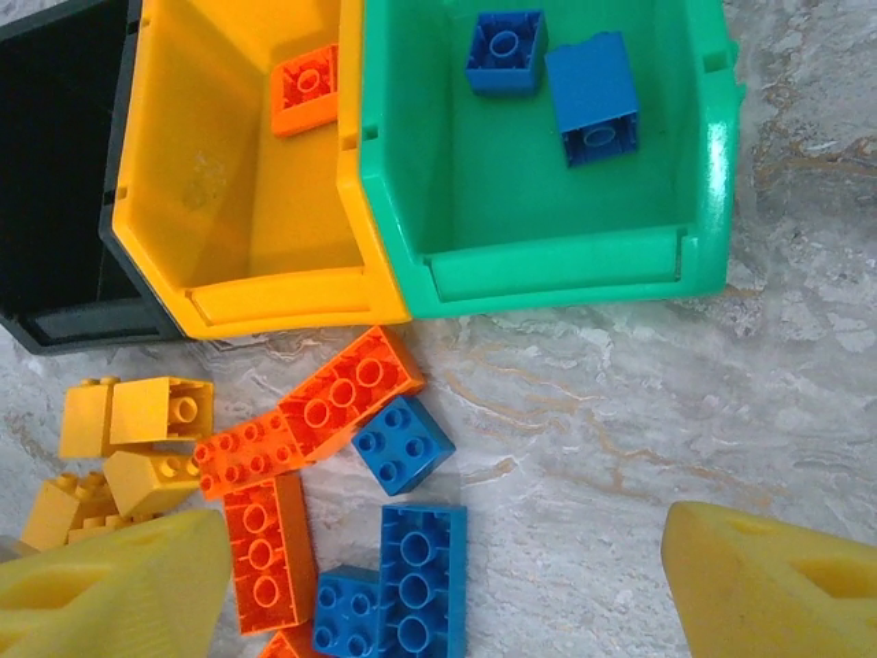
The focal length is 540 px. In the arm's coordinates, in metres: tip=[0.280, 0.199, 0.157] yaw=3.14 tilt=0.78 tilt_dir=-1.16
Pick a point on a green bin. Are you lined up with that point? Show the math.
Green bin: pixel (548, 262)
Going straight down, the gripper lands at: (574, 493)
Offset right in the picture ≈ 0.005 m, after correcting for the viewing angle (in raw pixels, the point is left of the landing spot)
Offset up in the picture ≈ 0.085 m
Picture right, in the arm's axes = (cos(yaw), sin(yaw)) = (cos(3.14), sin(3.14)) = (-1.000, 0.002)
Picture up, in the arm's axes = (-sin(yaw), cos(yaw)) = (-0.002, -1.000)
Move = offset right × picture right + offset up × picture up = 0.005 × (-1.000, 0.002) + 0.085 × (-0.002, -1.000) = (-0.005, -0.085) m
New position = tip + move = (0.280, 0.199) + (-0.005, -0.085) = (0.275, 0.114) m
Length of the move = √((-0.005)² + (-0.085)²) = 0.085 m
Lined up (within 0.02 m)? 0.085 ≥ 0.02, so no
